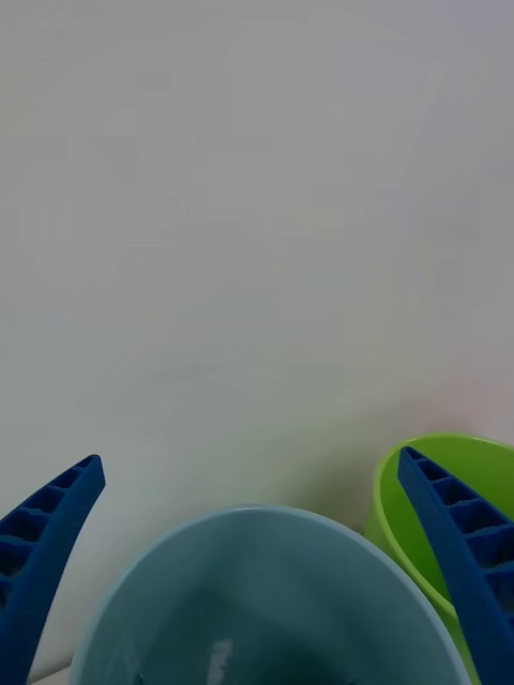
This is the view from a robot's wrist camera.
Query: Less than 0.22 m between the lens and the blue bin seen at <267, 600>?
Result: nope
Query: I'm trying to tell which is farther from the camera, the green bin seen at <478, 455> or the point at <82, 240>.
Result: the green bin seen at <478, 455>
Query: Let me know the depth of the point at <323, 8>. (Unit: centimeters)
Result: 23.5 cm
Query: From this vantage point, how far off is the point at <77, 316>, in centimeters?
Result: 25.1 cm
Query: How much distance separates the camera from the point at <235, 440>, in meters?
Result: 0.341 m
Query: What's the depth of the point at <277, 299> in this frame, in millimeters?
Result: 302 mm
